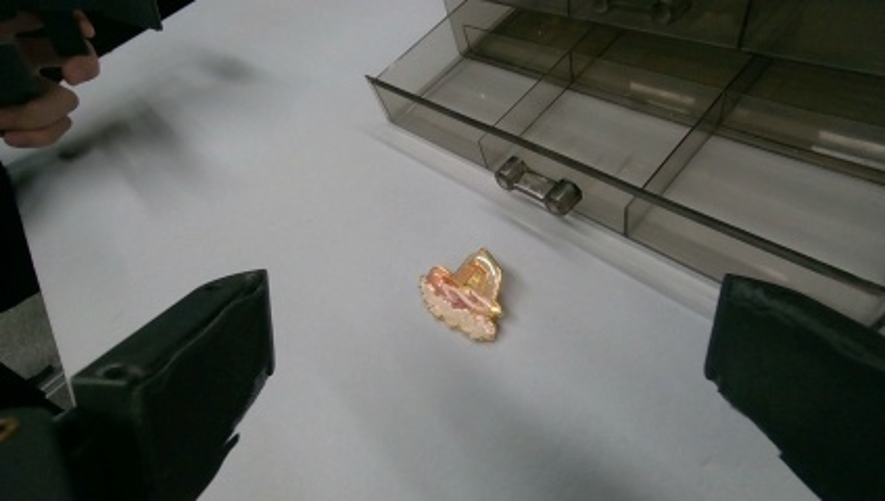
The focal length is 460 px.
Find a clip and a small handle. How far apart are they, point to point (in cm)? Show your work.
Clip: at (466, 293), depth ≈ 16.9 cm
Small handle: at (537, 186), depth ≈ 17.6 cm
Gap across the image ≈ 4.9 cm
Depth gap = 17.6 - 16.9 = 0.7 cm
Distance = √(gap across the image² + depth gap²) = √(4.9² + 0.7²) = 4.9 cm
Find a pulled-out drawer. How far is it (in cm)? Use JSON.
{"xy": [668, 157], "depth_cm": 18.0}
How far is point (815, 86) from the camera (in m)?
0.160
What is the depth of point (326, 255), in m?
0.212
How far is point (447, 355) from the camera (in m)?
0.164
